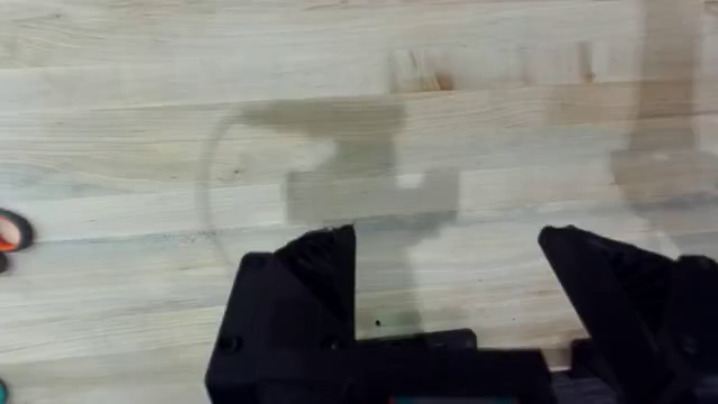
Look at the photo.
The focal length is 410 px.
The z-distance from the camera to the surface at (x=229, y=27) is 0.434 metres.
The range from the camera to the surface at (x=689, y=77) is 0.483 metres.
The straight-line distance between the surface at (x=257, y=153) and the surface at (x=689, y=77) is 0.514 metres.
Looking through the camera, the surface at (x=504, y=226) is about 0.492 metres away.
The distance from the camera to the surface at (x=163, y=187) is 0.453 metres.
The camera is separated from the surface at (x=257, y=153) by 0.456 metres.
